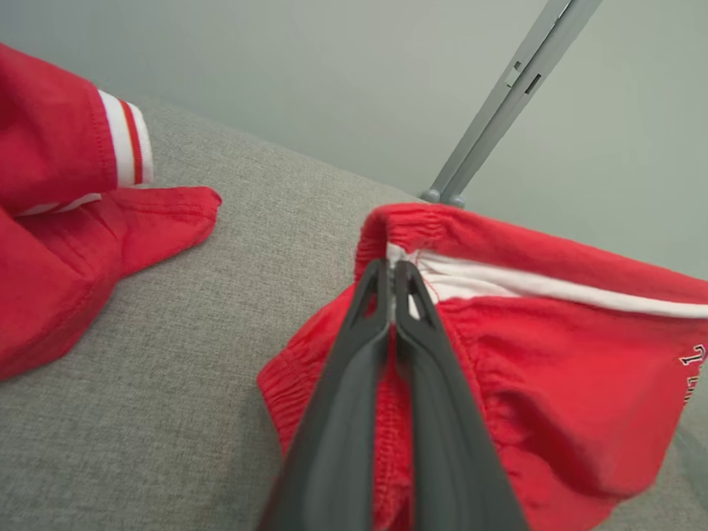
Question: The point at (168, 131) closer than the point at (263, 352)? Answer yes or no.
Answer: no

Question: From this vantage point, how far off is the point at (241, 296), in mm? No need to be exact. Leave out the unit.
Answer: 191

Question: The point at (552, 118) is how far from the camera, in mm? No need to be exact. Leave out the unit.
Answer: 574

